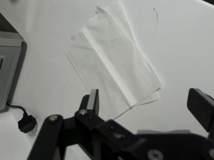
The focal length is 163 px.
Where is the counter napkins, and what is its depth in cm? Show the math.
Position in the image: (115, 55)
Edge pixels: (89, 19), (132, 107)
Size in the image = sqrt((132 - 89)^2 + (107 - 19)^2) = 98 px
Actual size: about 20.2 cm
Depth = focal length * actual size / size in the image = 163 * 20.2 / 98 = 33.6 cm
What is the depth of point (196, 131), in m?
0.246
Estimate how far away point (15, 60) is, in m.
0.488
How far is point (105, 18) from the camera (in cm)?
32.4
